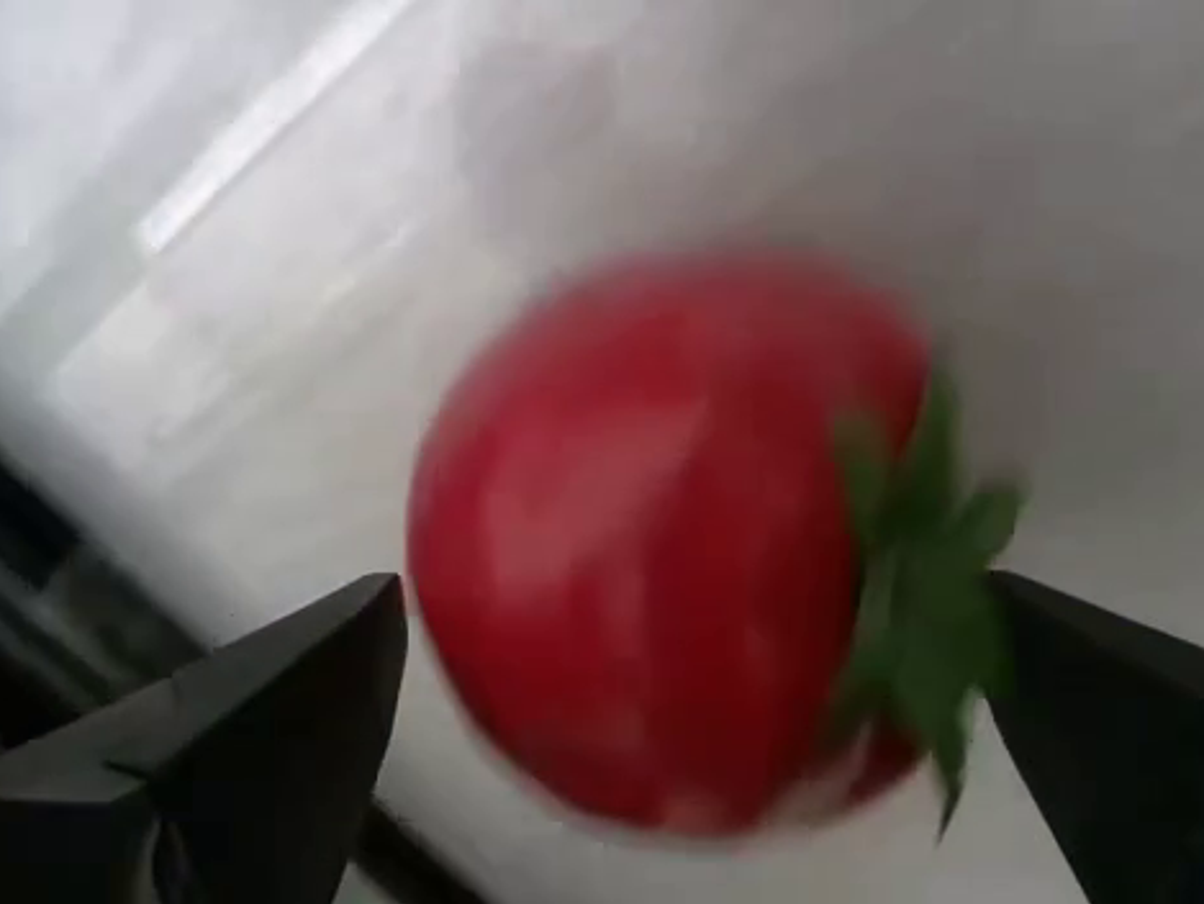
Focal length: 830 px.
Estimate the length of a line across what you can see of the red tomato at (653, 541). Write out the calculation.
Real size ≈ 5.2 cm
Endpoints: (408, 533), (852, 548)
Apparent size = √((852 − 408)² + (548 − 533)²) = 444 px
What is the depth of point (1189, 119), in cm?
10.5
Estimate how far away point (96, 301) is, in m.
0.146
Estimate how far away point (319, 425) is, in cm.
15.2
